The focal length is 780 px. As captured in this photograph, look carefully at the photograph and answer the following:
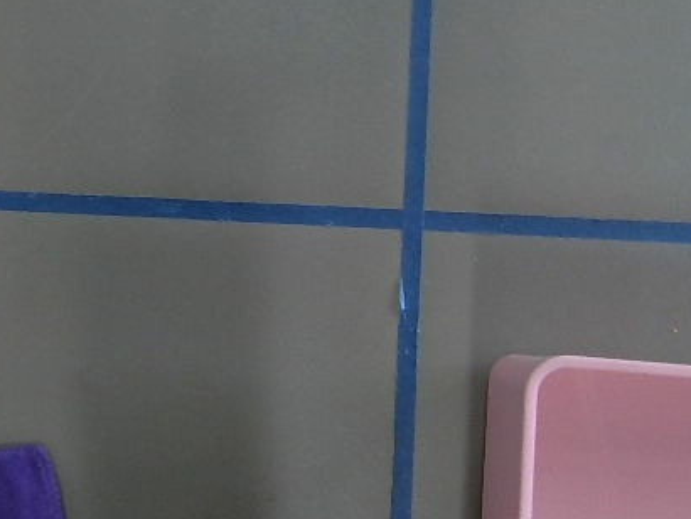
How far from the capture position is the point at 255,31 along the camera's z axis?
38.8 cm

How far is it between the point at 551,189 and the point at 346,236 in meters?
0.103

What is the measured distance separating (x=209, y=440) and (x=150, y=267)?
91 millimetres

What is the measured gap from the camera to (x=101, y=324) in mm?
383

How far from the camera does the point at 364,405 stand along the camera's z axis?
0.387 m

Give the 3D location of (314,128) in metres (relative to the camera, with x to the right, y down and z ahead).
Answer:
(-0.016, -0.065, 0.388)

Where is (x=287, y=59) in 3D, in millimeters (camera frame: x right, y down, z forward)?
(-29, -101, 388)

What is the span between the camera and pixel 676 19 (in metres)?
0.394

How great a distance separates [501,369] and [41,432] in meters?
0.225

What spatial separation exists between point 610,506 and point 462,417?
0.079m

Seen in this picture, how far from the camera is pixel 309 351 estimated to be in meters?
0.386

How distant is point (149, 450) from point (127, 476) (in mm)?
17

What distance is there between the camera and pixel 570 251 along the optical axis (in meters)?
0.391

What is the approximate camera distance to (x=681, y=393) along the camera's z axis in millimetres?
388

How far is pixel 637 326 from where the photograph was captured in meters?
0.391

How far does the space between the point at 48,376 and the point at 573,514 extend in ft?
0.863

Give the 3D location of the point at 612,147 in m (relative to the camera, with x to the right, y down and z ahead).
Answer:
(0.130, -0.055, 0.392)

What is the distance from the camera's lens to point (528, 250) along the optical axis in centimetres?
39.0
